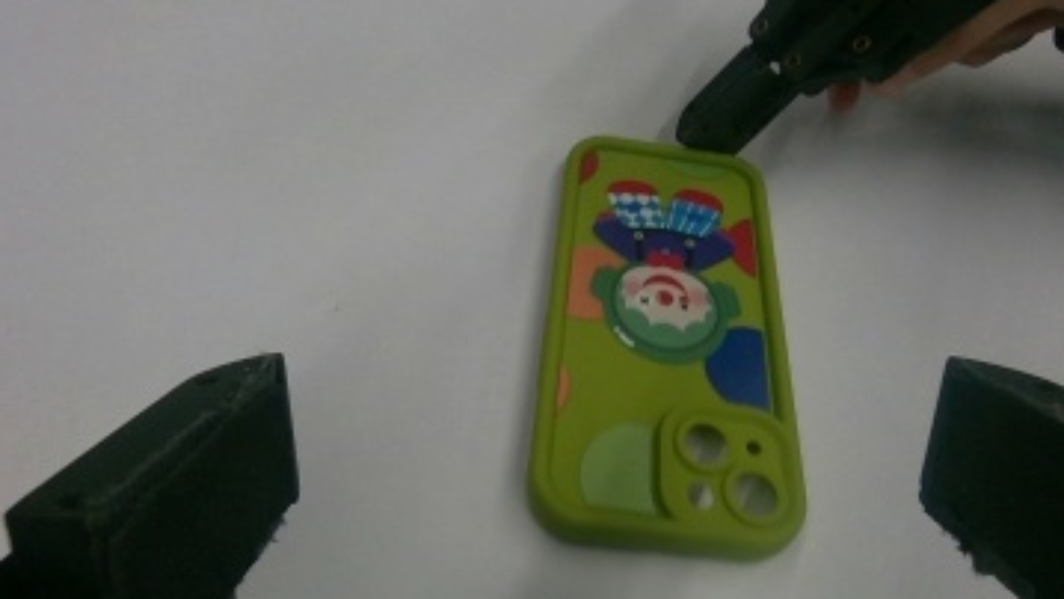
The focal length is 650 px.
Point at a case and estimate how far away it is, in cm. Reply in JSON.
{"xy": [665, 348], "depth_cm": 19.3}
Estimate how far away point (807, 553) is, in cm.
17.7
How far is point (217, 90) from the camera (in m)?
0.256
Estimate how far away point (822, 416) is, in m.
0.200
